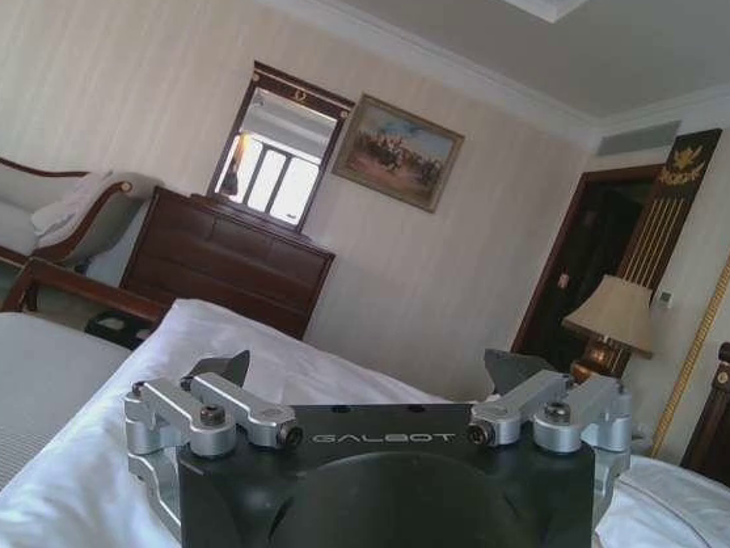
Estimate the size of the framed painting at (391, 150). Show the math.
Real span: about 80.1 cm
Edge pixels: (346, 132), (448, 173)
Span in the image = sqrt((448 - 346)^2 + (173 - 132)^2) = 110 px
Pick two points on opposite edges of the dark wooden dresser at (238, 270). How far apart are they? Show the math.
Real span: about 115.4 cm
Edge pixels: (139, 233), (317, 301)
Span in the image = sqrt((317 - 139)^2 + (301 - 233)^2) = 191 px
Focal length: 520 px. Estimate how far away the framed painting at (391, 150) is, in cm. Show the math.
Depth = focal length * real span / span in the image = 520 * 80.1 / 110 = 378.7 cm
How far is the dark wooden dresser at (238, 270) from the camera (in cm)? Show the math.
Depth = focal length * real span / span in the image = 520 * 115.4 / 191 = 314.2 cm
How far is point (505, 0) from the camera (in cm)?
274.7
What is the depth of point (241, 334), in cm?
152.5
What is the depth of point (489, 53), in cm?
345.1
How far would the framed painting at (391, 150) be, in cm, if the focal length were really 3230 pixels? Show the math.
Depth = focal length * real span / span in the image = 3230 * 80.1 / 110 = 2352.0 cm
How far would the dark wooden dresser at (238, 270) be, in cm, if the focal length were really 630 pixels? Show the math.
Depth = focal length * real span / span in the image = 630 * 115.4 / 191 = 380.6 cm
